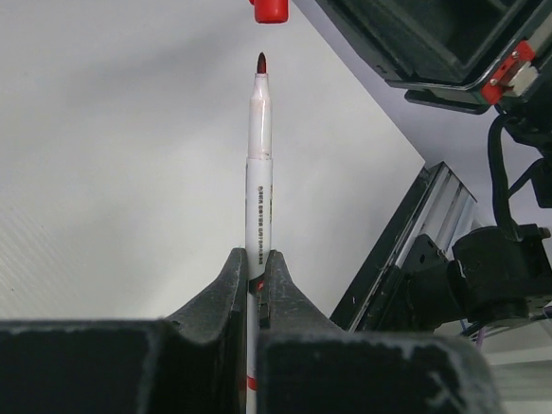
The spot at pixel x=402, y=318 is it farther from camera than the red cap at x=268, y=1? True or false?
True
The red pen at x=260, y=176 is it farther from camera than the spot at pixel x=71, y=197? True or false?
False
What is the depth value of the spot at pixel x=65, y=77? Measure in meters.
0.314 m
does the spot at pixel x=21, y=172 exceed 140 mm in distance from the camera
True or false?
True
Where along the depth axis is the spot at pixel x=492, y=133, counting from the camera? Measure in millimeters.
170 mm
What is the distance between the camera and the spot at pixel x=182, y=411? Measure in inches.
1.7 in
